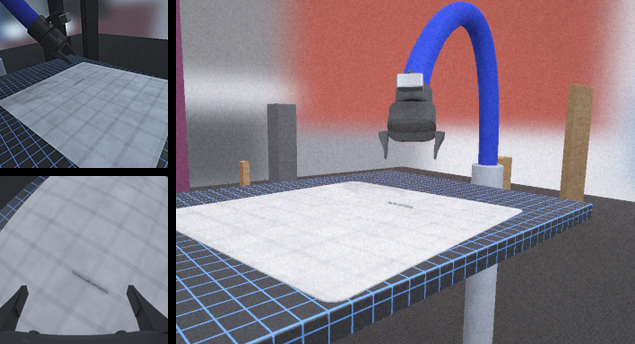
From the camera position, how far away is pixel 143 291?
7.32 inches

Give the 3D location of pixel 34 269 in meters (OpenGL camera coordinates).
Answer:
(-0.070, -0.013, -0.193)

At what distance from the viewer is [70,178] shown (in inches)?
9.54

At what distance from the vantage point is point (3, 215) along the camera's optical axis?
0.221 m

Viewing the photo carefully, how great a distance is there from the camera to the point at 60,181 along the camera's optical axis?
24.0cm

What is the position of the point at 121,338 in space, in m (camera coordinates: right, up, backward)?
(0.012, -0.026, -0.041)

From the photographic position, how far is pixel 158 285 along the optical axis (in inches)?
7.42

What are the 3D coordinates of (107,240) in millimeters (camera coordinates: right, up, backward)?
(35, 29, -206)

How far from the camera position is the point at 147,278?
191 mm

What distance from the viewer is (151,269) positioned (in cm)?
19.5

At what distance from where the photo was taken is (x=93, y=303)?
0.595 feet

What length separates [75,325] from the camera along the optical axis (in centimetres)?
17.3
